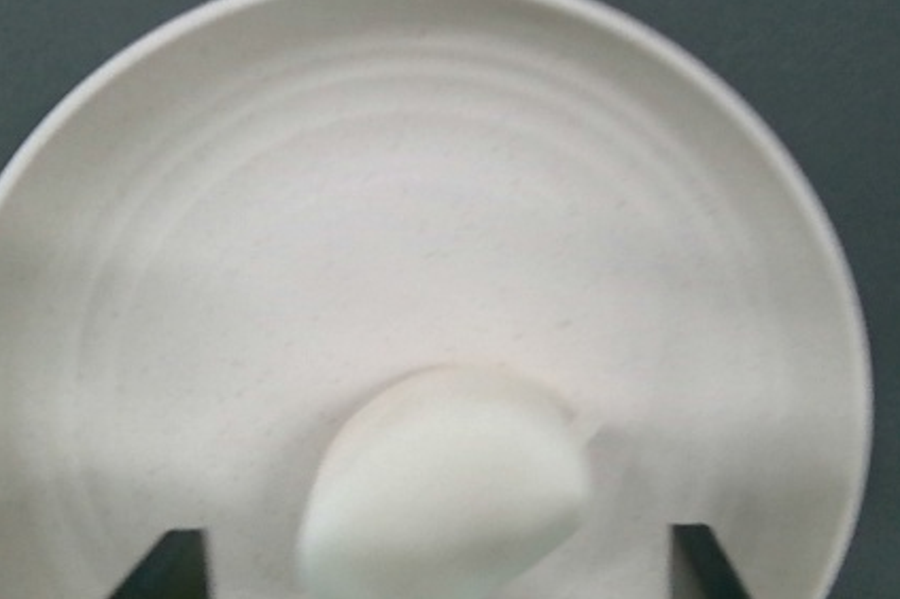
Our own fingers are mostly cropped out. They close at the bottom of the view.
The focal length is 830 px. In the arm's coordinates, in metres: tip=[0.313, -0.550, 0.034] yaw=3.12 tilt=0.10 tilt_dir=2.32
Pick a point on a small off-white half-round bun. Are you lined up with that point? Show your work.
Small off-white half-round bun: at (440, 502)
Going straight down, the gripper lands at: (442, 527)
Gap right in the image ≈ 0.000 m
Gap up in the image ≈ 0.006 m
Image right, in the arm's axes = (cos(yaw), sin(yaw)) = (cos(3.12), sin(3.12)) = (-1.000, 0.022)
Image up, in the arm's axes = (-sin(yaw), cos(yaw)) = (-0.022, -1.000)
Move = gap right × image right + gap up × image up = 0.000 × (-1.000, 0.022) + 0.006 × (-0.022, -1.000) = (0.000, -0.006) m
New position = tip + move = (0.313, -0.550) + (0.000, -0.006) = (0.313, -0.556) m
Length of the move = √(0.000² + (-0.006)²) = 0.006 m
Lined up (within 0.02 m)? 0.006 < 0.02, so yes
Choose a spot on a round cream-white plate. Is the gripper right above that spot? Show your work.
Round cream-white plate: at (189, 285)
Going straight down, the gripper lands at: (442, 527)
Gap right in the image ≈ -0.056 m
Gap up in the image ≈ 0.056 m
Image right, in the arm's axes = (cos(yaw), sin(yaw)) = (cos(3.12), sin(3.12)) = (-1.000, 0.022)
Image up, in the arm's axes = (-sin(yaw), cos(yaw)) = (-0.022, -1.000)
Move = gap right × image right + gap up × image up = -0.056 × (-1.000, 0.022) + 0.056 × (-0.022, -1.000) = (0.055, -0.057) m
New position = tip + move = (0.313, -0.550) + (0.055, -0.057) = (0.368, -0.607) m
Length of the move = √(0.055² + (-0.057)²) = 0.079 m
Lined up (within 0.02 m)? 0.079 ≥ 0.02, so no
